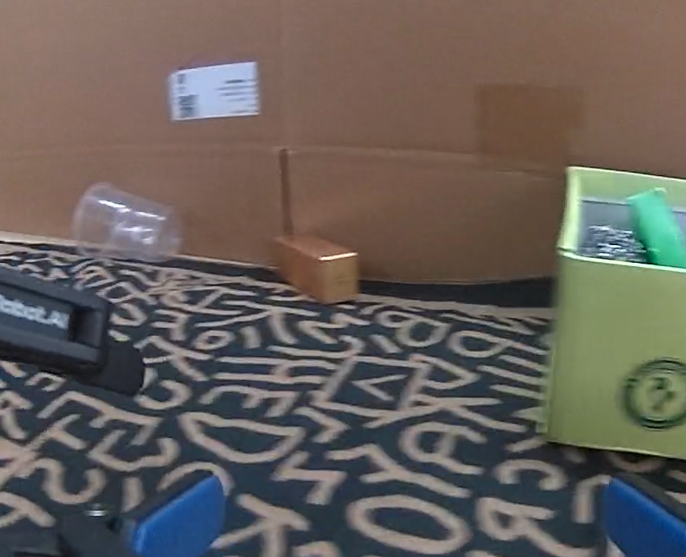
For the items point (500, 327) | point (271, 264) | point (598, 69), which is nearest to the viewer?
point (598, 69)

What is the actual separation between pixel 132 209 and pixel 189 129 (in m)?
0.085

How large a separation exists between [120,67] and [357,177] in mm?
204

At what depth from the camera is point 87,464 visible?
0.233 meters

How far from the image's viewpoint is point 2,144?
48.3cm

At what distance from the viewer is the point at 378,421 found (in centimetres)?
26.5

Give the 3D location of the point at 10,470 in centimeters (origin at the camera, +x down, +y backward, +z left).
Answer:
(8.0, -22.4, 15.1)

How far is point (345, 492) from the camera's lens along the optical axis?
22.1 cm

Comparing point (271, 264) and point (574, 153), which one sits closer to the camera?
point (574, 153)

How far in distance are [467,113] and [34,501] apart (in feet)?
0.971

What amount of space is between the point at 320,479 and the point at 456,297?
0.615 ft

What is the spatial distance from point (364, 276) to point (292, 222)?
0.060m

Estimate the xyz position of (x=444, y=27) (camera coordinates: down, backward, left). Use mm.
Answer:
(-144, -314, -54)

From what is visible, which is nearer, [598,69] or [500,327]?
[598,69]

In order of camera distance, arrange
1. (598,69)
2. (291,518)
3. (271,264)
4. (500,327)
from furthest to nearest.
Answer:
(271,264)
(500,327)
(598,69)
(291,518)

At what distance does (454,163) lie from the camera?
0.342 metres

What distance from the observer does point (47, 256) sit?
48.4 cm

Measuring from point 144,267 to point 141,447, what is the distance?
0.235 metres

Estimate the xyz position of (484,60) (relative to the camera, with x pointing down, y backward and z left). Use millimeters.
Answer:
(-124, -313, -77)

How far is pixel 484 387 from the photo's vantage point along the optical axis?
29.0 cm

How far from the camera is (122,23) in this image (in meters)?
0.391

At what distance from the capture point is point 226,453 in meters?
0.243
